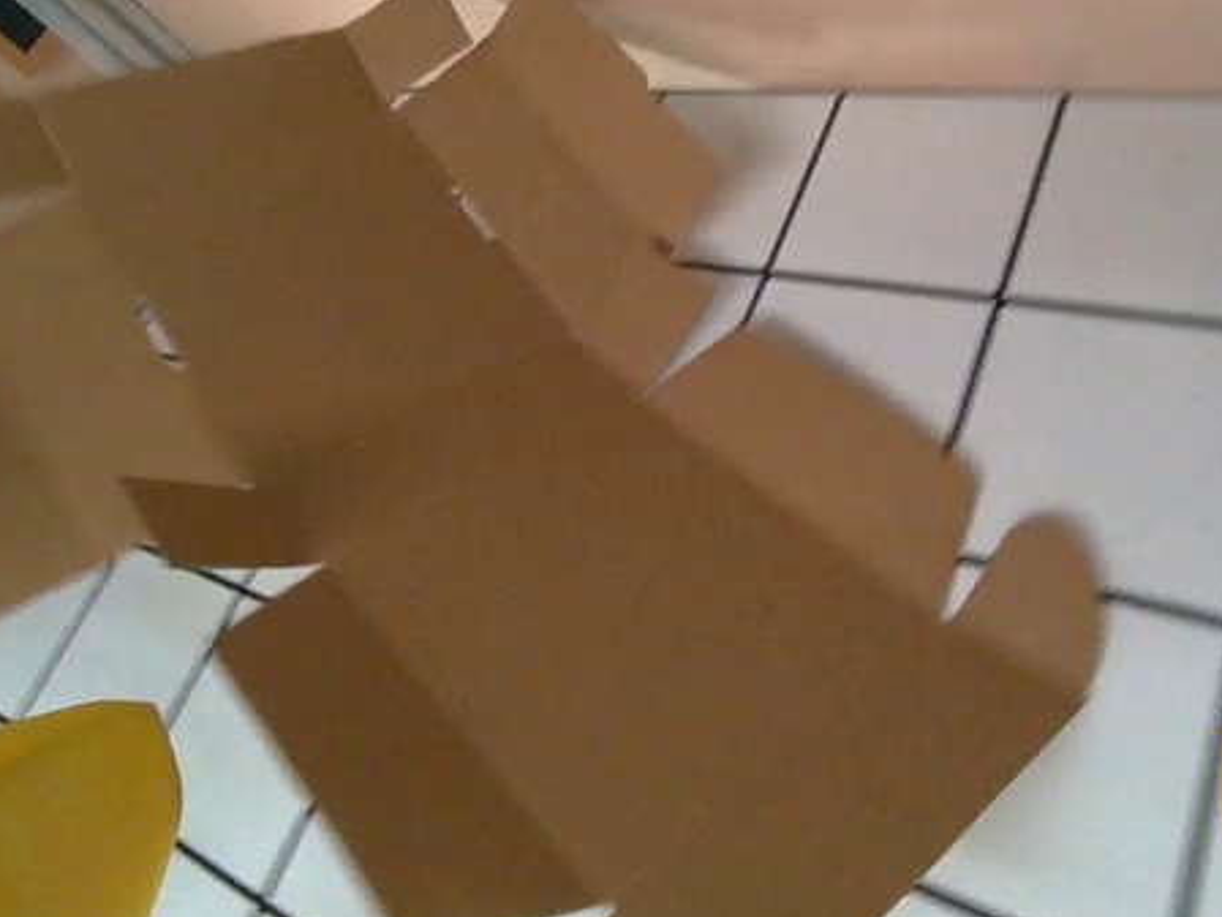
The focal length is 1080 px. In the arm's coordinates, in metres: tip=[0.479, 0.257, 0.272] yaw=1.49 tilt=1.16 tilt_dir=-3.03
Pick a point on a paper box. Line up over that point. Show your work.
Paper box: at (619, 648)
Going straight down, the gripper lands: below the picture
Offset right in the picture ~ -0.111 m
Offset up in the picture ~ 0.104 m
Picture right, in the arm's axes = (cos(yaw), sin(yaw)) = (cos(1.49), sin(1.49)) = (0.081, 0.997)
Picture up, in the arm's axes = (-sin(yaw), cos(yaw)) = (-0.997, 0.081)
Move = offset right * picture right + offset up * picture up = -0.111 * (0.081, 0.997) + 0.104 * (-0.997, 0.081) = (-0.113, -0.102) m
New position = tip + move = (0.479, 0.257) + (-0.113, -0.102) = (0.366, 0.155) m
Length of the move = sqrt((-0.113)**2 + (-0.102)**2) = 0.152 m
Lined up before moving (within 0.02 m)? 0.152 >= 0.02, so no
